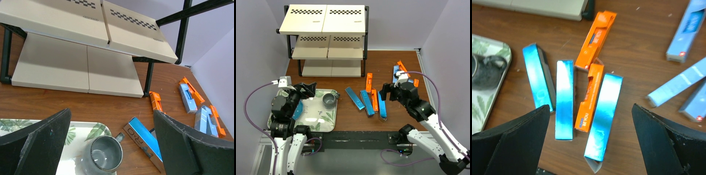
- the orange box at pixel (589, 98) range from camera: 33cm
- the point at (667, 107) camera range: 34cm
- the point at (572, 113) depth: 32cm
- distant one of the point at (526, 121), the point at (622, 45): the point at (622, 45)
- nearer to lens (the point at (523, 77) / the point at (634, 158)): the point at (634, 158)
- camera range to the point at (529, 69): 36cm
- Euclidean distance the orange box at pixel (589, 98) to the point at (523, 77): 21cm
